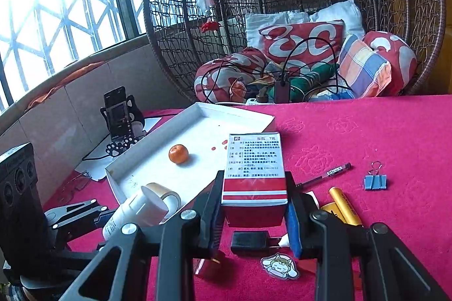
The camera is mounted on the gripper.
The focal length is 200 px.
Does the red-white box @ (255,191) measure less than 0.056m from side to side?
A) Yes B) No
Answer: A
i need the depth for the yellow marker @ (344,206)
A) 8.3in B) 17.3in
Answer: A
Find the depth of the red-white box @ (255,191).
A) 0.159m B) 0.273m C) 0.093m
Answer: C
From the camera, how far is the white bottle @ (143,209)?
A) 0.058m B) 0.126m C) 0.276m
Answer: B
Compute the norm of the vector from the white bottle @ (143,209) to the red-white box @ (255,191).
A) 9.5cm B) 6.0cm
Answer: A
